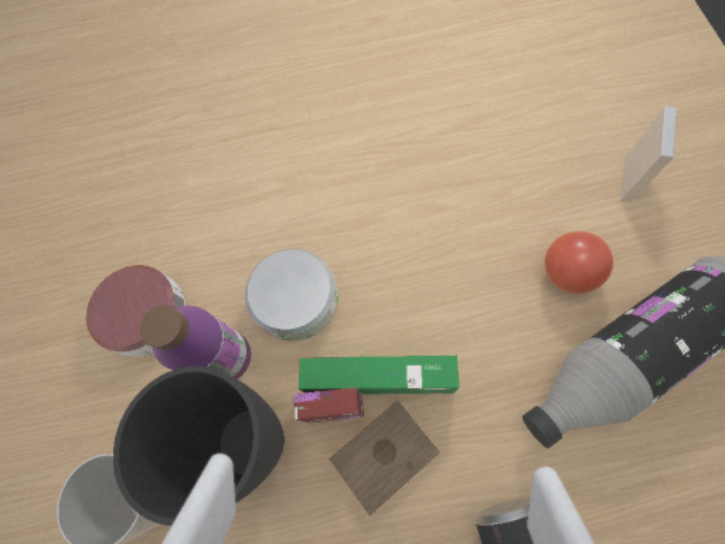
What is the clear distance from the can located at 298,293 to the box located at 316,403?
5.6cm

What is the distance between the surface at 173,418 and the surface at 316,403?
10.7cm

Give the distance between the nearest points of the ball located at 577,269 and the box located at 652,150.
7.0cm

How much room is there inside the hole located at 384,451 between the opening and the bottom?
0.9cm

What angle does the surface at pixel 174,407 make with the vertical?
5°

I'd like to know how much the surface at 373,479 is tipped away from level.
0°

